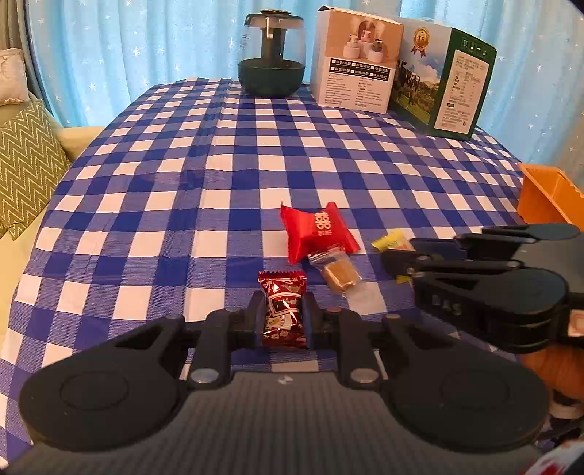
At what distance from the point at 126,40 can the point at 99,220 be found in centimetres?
77.8

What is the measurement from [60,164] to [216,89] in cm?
71.1

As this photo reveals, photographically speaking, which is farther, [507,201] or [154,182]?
[507,201]

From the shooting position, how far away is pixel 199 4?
0.534m

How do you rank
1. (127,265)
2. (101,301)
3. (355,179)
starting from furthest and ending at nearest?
(355,179)
(127,265)
(101,301)

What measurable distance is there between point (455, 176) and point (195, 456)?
390 mm

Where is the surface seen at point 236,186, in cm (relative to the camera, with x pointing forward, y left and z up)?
(25.5, 4.6, 4.3)

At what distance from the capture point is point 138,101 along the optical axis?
43.0 cm

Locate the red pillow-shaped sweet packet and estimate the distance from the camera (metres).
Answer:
[317, 230], 0.189 metres

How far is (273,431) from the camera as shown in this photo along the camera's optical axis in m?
0.043

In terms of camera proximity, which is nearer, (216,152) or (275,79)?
(216,152)

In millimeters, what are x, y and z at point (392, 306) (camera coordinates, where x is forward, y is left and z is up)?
(179, -77, -54)

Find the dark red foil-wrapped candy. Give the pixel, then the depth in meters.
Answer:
(283,314), 0.140 meters

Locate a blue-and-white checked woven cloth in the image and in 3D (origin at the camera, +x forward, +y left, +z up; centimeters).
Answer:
[204,189], at (24.9, 7.6, 3.9)

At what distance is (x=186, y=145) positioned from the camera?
0.303m

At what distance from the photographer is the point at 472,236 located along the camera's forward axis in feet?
0.516

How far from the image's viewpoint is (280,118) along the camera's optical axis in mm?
377

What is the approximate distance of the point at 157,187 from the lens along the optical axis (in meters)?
0.246

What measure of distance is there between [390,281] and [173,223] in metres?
0.180

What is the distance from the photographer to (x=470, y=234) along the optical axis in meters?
0.161

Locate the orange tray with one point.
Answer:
(544,199)
